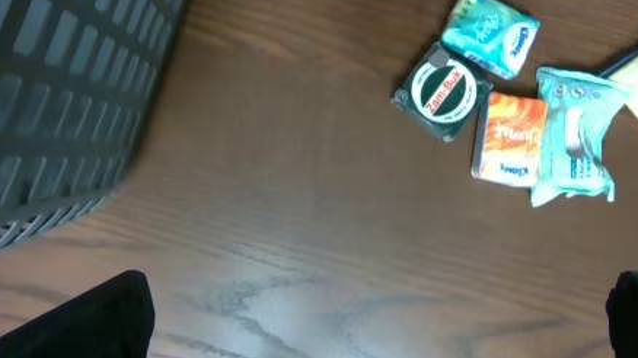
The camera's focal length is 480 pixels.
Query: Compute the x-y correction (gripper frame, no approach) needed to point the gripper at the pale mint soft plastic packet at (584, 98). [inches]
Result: Right: 7.0 inches / down: 3.1 inches.
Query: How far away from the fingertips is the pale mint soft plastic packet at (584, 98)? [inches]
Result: 14.1 inches.
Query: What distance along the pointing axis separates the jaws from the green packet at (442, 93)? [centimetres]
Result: 30.6 centimetres.
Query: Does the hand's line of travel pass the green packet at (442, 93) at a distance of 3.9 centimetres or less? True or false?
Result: False.
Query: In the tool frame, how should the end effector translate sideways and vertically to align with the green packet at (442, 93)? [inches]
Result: Right: 2.2 inches / down: 3.0 inches.
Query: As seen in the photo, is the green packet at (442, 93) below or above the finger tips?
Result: Above.
